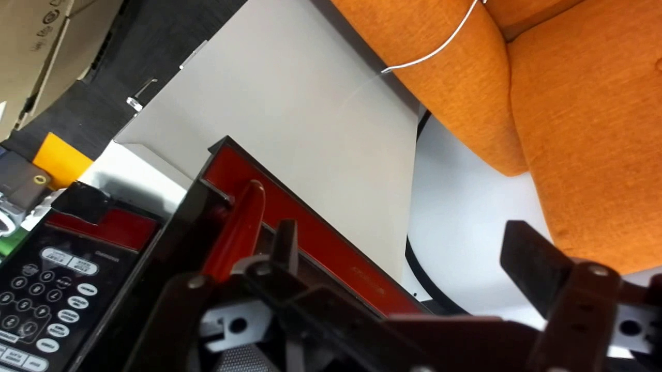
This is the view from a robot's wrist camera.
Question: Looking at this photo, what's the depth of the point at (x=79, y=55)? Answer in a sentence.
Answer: The scene depth at the point at (x=79, y=55) is 1.30m.

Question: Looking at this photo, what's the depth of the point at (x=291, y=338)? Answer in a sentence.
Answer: The scene depth at the point at (x=291, y=338) is 0.10m.

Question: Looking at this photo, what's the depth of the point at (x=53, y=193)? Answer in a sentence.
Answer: The scene depth at the point at (x=53, y=193) is 2.40m.

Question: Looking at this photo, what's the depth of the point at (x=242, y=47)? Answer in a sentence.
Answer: The scene depth at the point at (x=242, y=47) is 0.61m.

